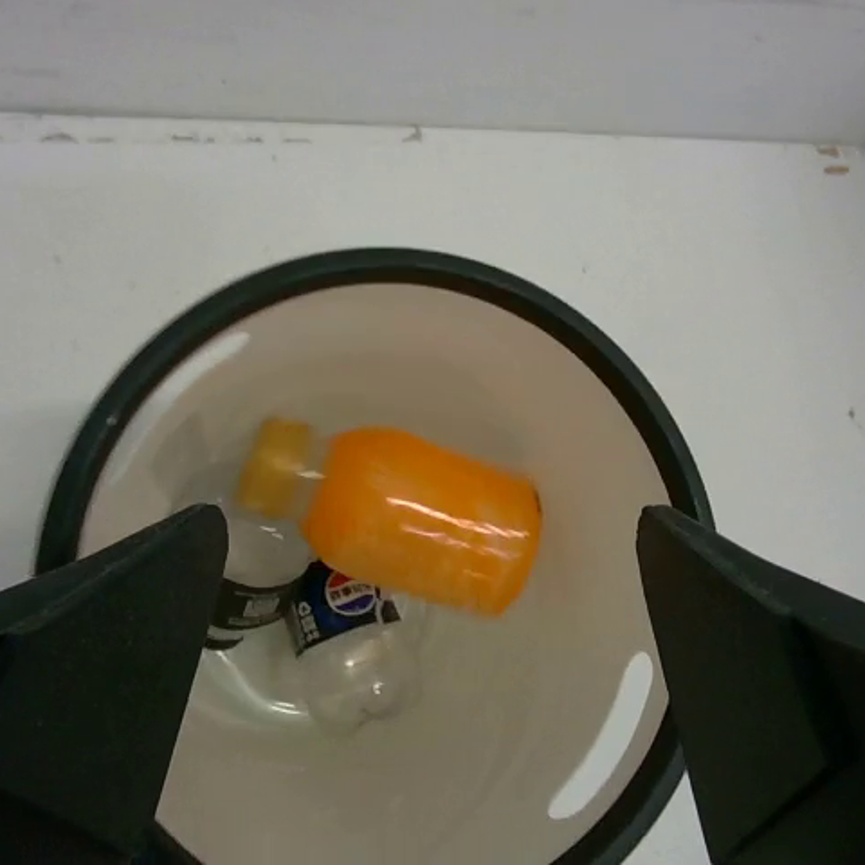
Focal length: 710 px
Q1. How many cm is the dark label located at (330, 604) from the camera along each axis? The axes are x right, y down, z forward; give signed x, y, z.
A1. (-6.5, 8.3, 36.1)

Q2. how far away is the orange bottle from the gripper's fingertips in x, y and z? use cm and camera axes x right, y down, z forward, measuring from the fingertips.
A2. (-1.6, 1.0, 11.4)

